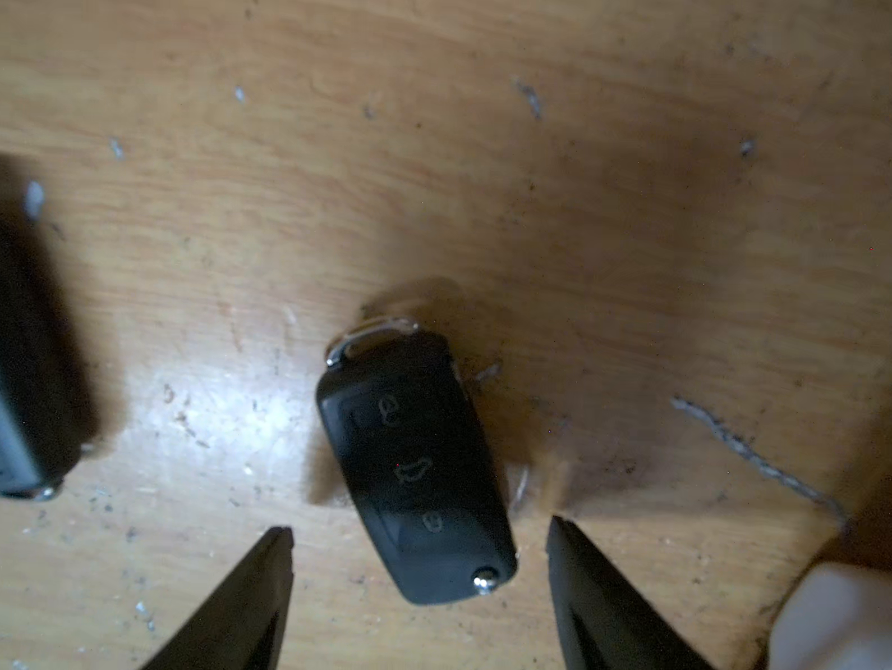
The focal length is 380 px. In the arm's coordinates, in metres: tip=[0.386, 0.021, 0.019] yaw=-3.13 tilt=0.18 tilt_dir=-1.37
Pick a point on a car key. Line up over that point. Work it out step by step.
Car key: at (413, 463)
Spot straight below the gripper: (413, 544)
Error right in the image ~ 0.000 m
Error up in the image ~ 0.027 m
Image right, in the arm's axes = (cos(yaw), sin(yaw)) = (cos(-3.13), sin(-3.13)) = (-1.000, -0.012)
Image up, in the arm's axes = (-sin(yaw), cos(yaw)) = (0.012, -1.000)
Move = error right * image right + error up * image up = 0.000 * (-1.000, -0.012) + 0.027 * (0.012, -1.000) = (0.000, -0.027) m
Target = tip + move = (0.386, 0.021) + (0.000, -0.027) = (0.386, -0.006) m
Length of the move = sqrt(0.000**2 + (-0.027)**2) = 0.027 m
Lined up before the move (within 0.02 m)? 0.027 >= 0.02, so no
